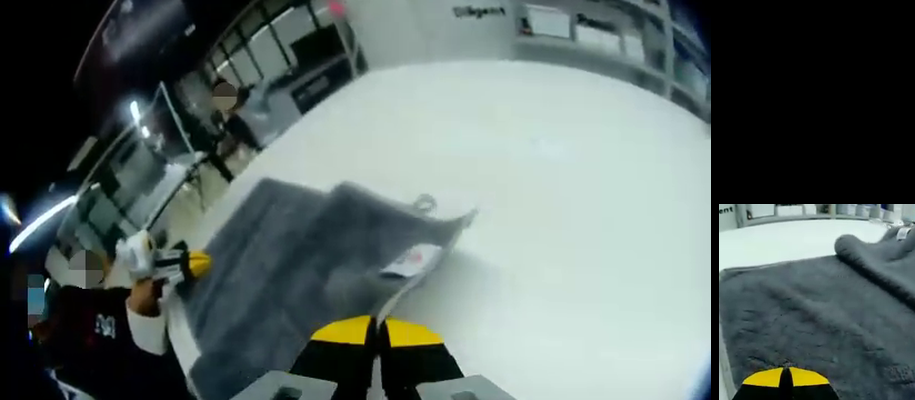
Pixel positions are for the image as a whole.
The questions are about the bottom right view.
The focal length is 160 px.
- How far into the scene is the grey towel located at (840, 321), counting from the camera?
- about 18.1 centimeters
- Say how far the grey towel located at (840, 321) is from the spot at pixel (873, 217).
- about 398.3 centimeters
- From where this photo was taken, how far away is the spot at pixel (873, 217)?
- about 330.7 centimeters
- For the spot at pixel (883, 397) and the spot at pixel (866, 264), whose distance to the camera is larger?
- the spot at pixel (866, 264)
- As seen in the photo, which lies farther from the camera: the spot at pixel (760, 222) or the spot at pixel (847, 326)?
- the spot at pixel (760, 222)
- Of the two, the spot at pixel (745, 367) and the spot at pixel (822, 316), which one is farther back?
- the spot at pixel (822, 316)
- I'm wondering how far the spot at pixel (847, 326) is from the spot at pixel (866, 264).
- about 17.4 centimeters
